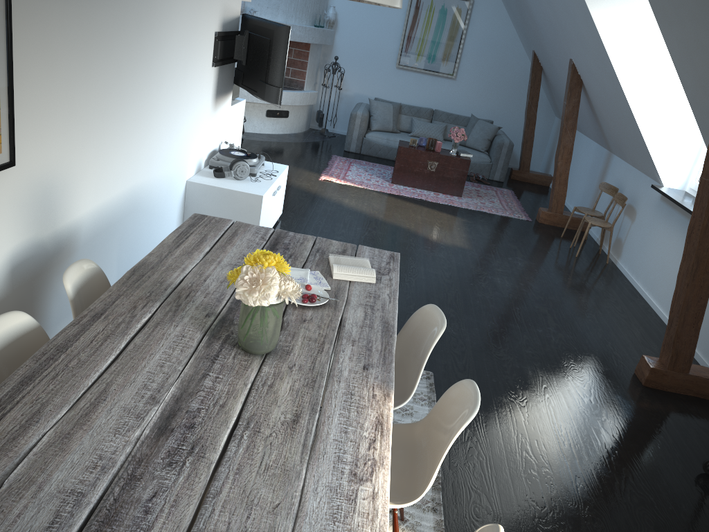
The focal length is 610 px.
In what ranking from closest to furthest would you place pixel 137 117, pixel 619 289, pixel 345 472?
pixel 345 472 < pixel 137 117 < pixel 619 289

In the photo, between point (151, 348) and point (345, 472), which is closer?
point (345, 472)

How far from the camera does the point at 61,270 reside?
3.04 meters

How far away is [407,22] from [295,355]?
8.53 m

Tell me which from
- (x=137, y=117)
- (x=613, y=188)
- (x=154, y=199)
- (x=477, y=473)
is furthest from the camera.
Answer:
(x=613, y=188)

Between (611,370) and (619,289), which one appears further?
(619,289)

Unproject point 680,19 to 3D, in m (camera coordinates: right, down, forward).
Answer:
(1.88, -1.42, 3.54)

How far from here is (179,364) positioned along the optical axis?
1.99 metres

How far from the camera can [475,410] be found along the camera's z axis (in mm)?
2028

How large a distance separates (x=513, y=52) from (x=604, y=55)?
4475 millimetres

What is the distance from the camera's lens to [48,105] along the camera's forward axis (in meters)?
2.63

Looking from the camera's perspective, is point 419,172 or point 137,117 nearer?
point 137,117

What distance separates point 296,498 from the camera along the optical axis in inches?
60.9

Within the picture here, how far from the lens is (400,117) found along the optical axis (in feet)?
31.1

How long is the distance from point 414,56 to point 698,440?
25.0 ft

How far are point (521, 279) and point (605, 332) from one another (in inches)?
37.2

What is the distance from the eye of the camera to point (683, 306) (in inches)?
152

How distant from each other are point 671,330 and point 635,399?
519mm

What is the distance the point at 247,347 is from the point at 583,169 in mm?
7032

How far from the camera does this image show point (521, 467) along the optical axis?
3066mm

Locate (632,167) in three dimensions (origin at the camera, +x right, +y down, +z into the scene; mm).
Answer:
(2940, -1036, 6494)

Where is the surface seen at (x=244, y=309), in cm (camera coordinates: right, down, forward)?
(-37, 15, 205)

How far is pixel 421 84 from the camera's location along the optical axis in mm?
9917
